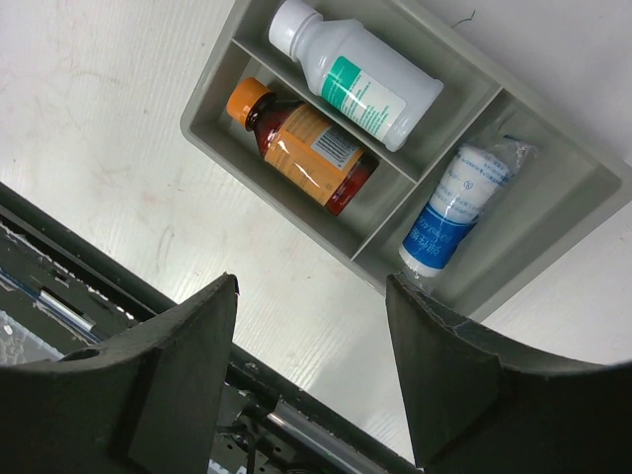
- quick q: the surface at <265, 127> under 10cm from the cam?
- no
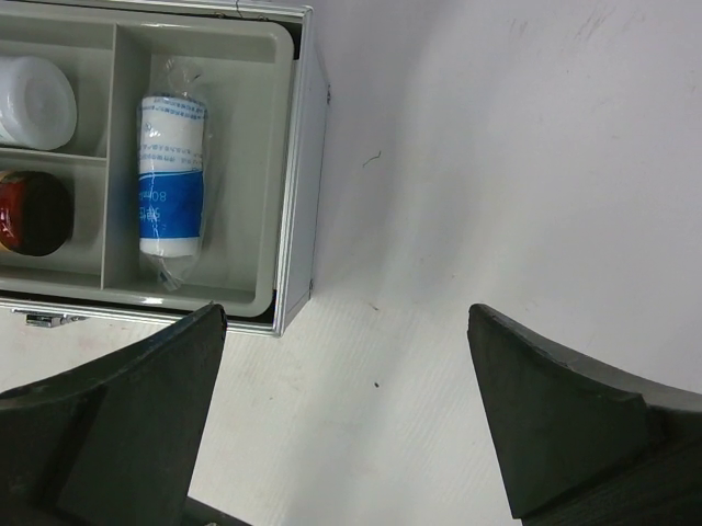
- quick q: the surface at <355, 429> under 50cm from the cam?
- yes
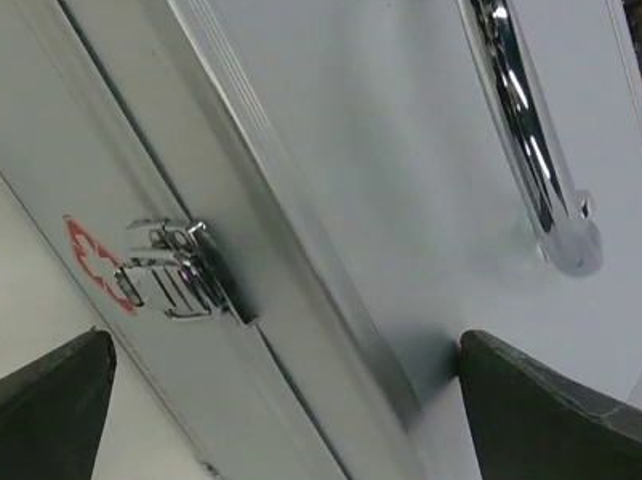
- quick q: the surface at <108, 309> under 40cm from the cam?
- yes
